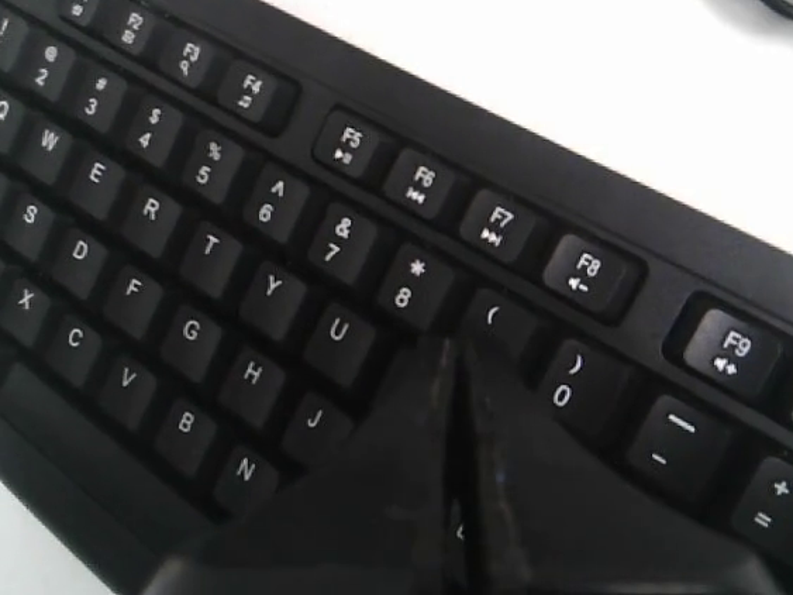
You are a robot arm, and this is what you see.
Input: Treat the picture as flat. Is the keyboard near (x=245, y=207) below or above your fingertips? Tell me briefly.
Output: The keyboard near (x=245, y=207) appears above the fingertips in the picture.
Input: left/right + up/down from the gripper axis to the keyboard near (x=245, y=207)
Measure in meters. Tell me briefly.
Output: You'd move 0.048 meters left and 0.022 meters up.
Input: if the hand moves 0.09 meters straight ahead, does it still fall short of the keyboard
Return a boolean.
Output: false
